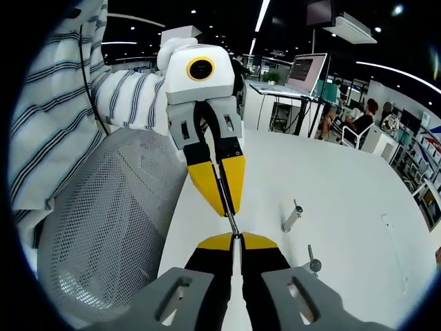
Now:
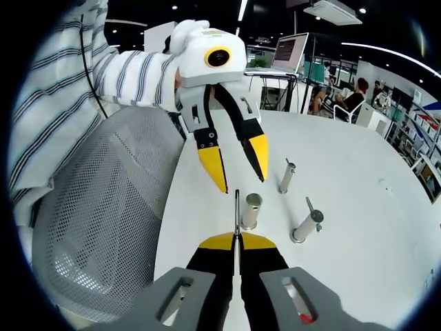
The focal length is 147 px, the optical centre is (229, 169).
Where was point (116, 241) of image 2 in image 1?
[117, 261]
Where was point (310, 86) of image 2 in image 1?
[321, 105]
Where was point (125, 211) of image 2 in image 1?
[127, 232]
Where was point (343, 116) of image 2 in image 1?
[351, 137]
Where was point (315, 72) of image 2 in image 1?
[328, 91]
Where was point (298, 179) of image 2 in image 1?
[302, 214]
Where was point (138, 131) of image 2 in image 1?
[145, 148]
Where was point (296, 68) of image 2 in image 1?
[311, 90]
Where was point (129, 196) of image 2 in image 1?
[132, 216]
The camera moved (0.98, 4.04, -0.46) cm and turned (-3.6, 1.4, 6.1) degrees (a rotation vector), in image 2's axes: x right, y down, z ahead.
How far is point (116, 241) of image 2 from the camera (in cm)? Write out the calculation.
Match in image 1: (117, 261)
Lens distortion: too large to triangulate
Depth: about 14.5 cm
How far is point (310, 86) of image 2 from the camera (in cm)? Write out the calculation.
Match in image 1: (321, 105)
Lens distortion: too large to triangulate
Depth: about 160.3 cm
